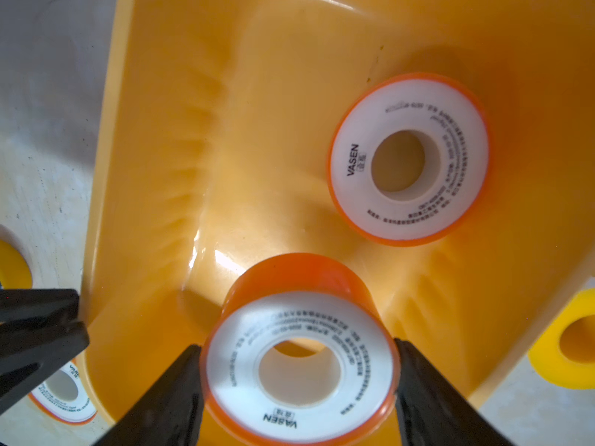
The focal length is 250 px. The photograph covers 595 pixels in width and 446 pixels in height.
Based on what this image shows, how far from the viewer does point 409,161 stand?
13.4 centimetres

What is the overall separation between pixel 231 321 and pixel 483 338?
98 mm

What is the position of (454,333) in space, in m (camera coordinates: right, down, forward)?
(0.070, 0.046, 0.112)

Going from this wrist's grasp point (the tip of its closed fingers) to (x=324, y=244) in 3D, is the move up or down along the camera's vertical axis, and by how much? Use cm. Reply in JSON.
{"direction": "up", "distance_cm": 3.6}

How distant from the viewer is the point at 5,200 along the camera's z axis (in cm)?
18.9

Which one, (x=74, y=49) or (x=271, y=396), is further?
(x=74, y=49)

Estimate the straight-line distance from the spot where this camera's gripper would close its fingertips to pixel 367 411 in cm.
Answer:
3.3

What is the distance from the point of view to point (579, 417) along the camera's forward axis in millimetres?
165

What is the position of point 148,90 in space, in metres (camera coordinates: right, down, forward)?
(-0.059, -0.049, 0.098)

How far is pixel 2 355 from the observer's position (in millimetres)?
90

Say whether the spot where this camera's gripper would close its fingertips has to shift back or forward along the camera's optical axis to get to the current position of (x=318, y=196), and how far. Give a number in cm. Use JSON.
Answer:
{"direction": "forward", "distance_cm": 5.3}

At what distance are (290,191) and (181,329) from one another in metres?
0.117

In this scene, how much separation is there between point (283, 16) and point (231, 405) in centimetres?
16.7

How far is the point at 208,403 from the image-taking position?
9.6 centimetres

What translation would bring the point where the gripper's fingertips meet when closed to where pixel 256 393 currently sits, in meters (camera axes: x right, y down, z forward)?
(-0.017, 0.013, 0.002)

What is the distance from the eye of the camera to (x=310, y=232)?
0.157 meters

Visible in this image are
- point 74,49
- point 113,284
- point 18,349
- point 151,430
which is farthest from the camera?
point 74,49

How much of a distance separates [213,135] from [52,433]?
0.344 metres

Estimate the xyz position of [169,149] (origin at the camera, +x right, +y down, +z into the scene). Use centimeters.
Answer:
(-6.2, -3.3, 12.1)

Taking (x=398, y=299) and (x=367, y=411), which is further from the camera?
(x=398, y=299)

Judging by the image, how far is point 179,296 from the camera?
17.6cm

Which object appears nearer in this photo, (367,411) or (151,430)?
(151,430)

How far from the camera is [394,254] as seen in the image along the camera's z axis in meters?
0.153

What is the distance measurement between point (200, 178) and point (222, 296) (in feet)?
0.259

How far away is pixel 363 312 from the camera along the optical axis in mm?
90

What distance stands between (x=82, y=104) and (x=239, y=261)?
13.7 cm

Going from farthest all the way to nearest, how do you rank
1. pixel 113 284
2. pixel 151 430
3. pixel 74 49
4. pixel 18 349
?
1. pixel 74 49
2. pixel 113 284
3. pixel 18 349
4. pixel 151 430
